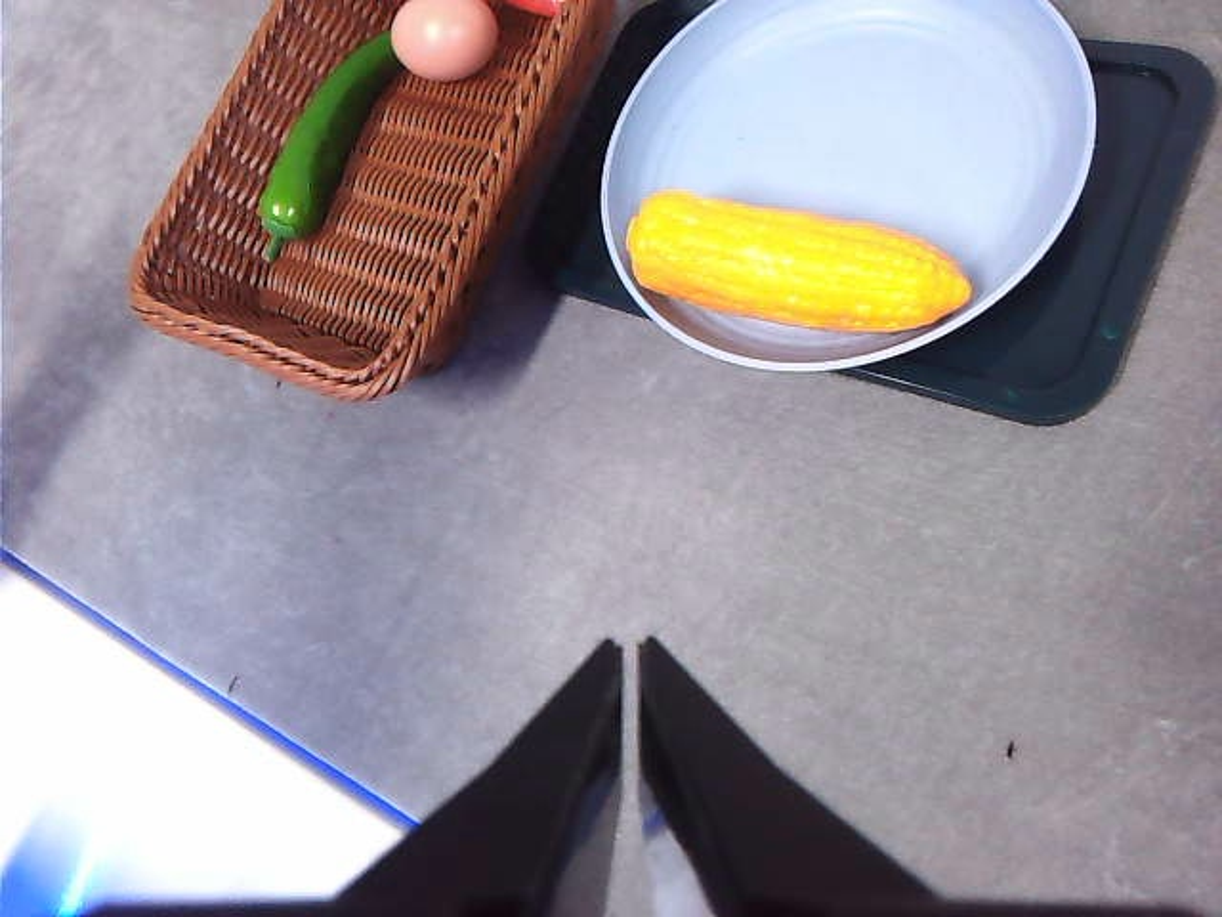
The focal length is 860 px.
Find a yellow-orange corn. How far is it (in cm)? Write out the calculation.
Pixel: (797, 260)
Edges: (626, 239), (970, 298)
Apparent size = sqrt((970 - 626)^2 + (298 - 239)^2) = 349 px
True size: about 13.7 cm
Depth = focal length * true size / apparent size = 860 * 13.7 / 349 = 33.8 cm
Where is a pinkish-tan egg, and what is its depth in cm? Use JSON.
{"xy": [453, 35], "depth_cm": 44.2}
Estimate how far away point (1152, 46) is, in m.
0.35
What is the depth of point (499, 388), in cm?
42.1
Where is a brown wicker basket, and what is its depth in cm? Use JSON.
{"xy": [411, 213], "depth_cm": 45.6}
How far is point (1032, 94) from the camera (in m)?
0.35
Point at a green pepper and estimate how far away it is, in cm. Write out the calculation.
Pixel: (321, 134)
Edges: (265, 253), (376, 37)
Apparent size = sqrt((376 - 265)^2 + (253 - 37)^2) = 243 px
True size: about 13.5 cm
Depth = focal length * true size / apparent size = 860 * 13.5 / 243 = 47.8 cm
